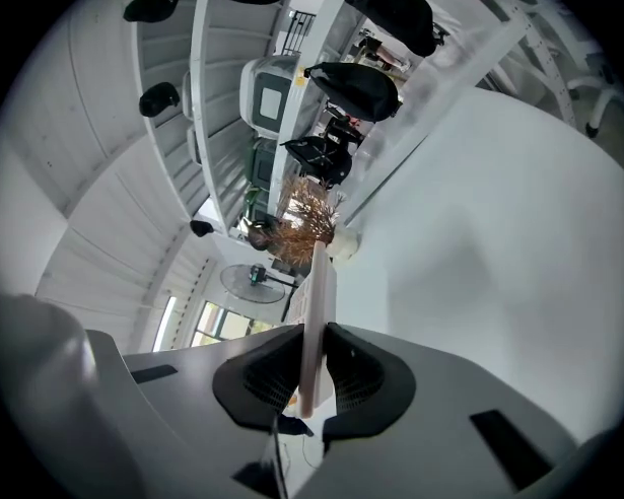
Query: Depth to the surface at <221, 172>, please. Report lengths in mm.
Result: Approximately 873 millimetres.
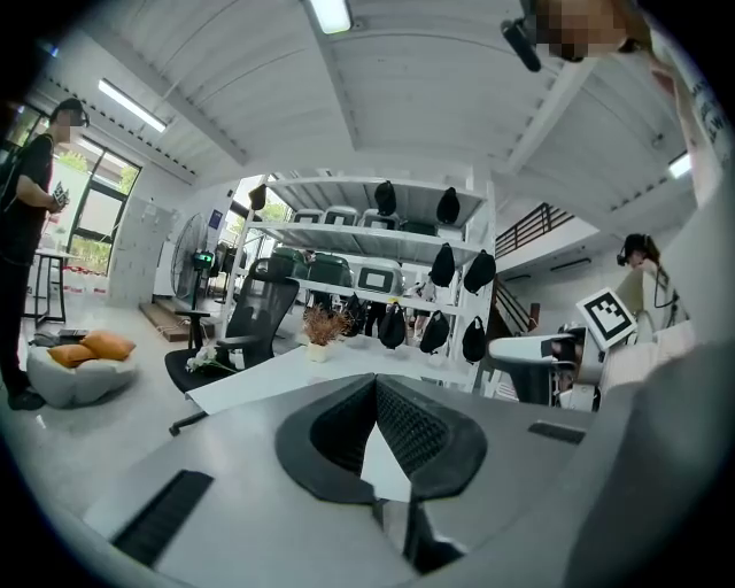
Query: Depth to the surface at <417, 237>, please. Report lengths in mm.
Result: Approximately 1067 millimetres.
